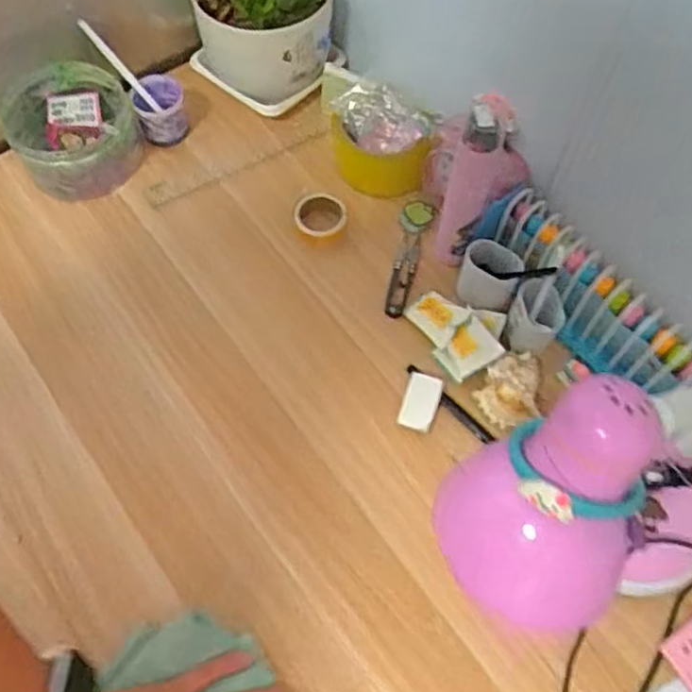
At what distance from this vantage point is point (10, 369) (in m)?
0.618

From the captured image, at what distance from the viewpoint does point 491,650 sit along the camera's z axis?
1.747ft

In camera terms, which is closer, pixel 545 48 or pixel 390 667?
pixel 390 667

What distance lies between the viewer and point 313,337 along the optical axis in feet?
2.122

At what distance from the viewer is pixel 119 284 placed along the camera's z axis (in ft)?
2.180

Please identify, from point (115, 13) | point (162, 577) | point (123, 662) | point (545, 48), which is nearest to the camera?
point (123, 662)

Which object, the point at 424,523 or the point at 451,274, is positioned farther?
the point at 451,274

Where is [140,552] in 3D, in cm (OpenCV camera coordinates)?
(-16.3, 16.4, 56.6)

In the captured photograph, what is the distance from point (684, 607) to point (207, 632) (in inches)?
14.34

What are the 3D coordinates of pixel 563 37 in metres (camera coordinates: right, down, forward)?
(0.277, -0.394, 0.884)

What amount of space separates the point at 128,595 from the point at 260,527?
111mm

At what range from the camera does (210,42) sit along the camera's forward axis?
70.6cm

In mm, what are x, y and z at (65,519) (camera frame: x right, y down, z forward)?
(-223, 138, 569)

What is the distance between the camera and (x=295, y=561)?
0.562 m

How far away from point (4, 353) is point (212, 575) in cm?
26.9

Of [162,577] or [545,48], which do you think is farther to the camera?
[545,48]

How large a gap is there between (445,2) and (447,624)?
2.299 ft

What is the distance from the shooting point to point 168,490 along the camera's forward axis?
585 mm

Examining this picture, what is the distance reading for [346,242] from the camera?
2.262 feet

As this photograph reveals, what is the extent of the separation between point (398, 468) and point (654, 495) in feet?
0.665

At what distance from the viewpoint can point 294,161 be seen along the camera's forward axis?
73.0 cm

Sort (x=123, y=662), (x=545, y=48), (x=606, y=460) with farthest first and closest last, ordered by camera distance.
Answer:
1. (x=545, y=48)
2. (x=123, y=662)
3. (x=606, y=460)

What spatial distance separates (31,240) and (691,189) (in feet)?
1.961
